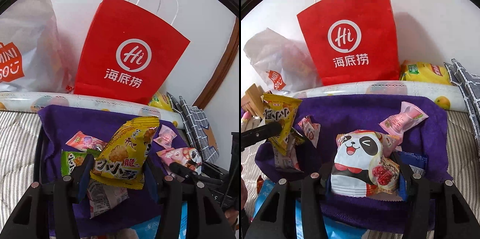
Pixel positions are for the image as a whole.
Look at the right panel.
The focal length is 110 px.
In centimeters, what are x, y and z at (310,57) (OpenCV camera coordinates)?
(-17.2, -21.3, 32.0)

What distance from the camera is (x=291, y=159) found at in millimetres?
152

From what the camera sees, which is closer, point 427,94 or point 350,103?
point 427,94

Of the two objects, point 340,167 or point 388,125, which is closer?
point 340,167

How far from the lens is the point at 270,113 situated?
0.389ft

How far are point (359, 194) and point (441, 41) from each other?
0.412m

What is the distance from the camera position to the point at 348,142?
0.273ft

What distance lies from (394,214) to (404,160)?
0.217 ft

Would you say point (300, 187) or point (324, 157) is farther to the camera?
point (324, 157)

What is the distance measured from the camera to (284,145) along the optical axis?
133 mm

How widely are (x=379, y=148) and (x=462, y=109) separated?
0.229 meters

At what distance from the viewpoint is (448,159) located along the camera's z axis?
12.8 centimetres

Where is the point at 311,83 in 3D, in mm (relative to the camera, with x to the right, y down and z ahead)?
(-160, -119, 333)

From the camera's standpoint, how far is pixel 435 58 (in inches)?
10.43

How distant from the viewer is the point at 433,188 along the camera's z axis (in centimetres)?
5.7

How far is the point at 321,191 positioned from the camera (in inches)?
2.49

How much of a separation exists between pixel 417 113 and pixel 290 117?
0.189 m
